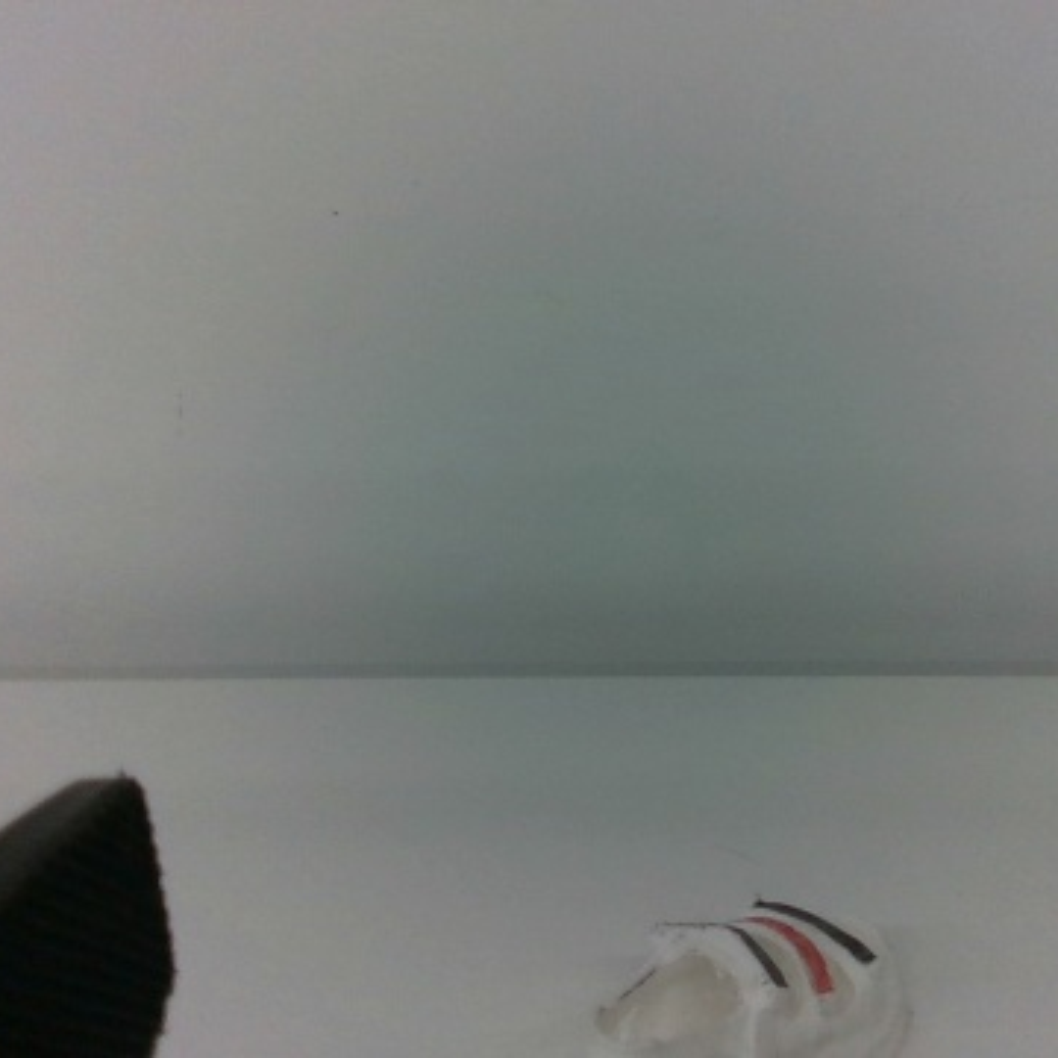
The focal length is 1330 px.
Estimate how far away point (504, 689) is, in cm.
63.0
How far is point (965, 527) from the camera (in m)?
0.672
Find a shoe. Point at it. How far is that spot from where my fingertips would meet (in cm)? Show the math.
Where the fingertips would meet: at (694, 880), depth ≈ 11.9 cm
Shoe: at (753, 971), depth ≈ 37.5 cm
Ahead = object depth − fingertip depth = 37.5 − 11.9 = 25.6 cm
Right of the fingertips ≈ 3.1 cm
Down from the fingertips ≈ 9.4 cm
Straight-line distance = √(ahead² + right² + down²) = √(25.6² + 3.1² + 9.4²) = 27.4 cm
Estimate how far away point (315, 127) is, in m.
0.598
